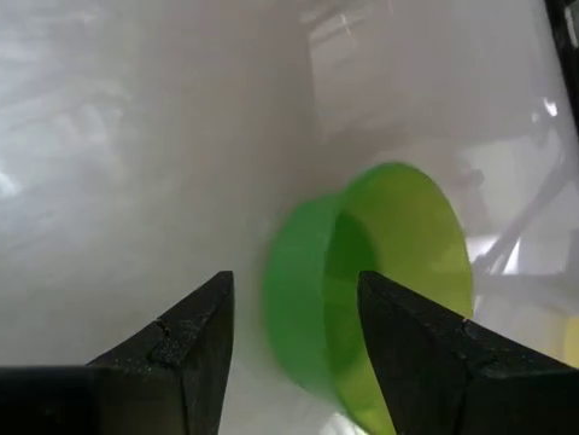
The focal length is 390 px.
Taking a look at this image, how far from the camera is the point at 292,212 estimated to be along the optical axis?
206 mm

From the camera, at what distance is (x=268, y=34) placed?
0.678 ft

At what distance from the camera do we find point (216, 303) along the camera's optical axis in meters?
0.082

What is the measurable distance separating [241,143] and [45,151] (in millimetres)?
87

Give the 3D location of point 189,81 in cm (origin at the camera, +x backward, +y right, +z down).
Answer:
(-16.9, -4.4, -6.0)

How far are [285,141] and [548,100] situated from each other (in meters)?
0.510

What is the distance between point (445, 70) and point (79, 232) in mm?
345

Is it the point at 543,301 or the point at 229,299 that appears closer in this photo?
the point at 229,299

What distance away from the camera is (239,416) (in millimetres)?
172

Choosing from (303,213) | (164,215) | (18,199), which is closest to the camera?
(18,199)

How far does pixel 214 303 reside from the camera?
82 mm

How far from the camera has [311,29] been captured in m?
0.234

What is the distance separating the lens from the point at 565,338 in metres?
0.501

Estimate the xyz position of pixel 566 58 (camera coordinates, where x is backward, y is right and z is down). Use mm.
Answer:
(-567, 382, -219)

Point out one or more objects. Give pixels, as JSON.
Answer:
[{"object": "green bowl", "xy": [420, 244]}]

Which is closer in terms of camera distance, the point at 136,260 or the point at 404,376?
the point at 404,376

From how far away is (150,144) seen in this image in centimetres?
15.3

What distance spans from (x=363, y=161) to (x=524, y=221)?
0.294 m
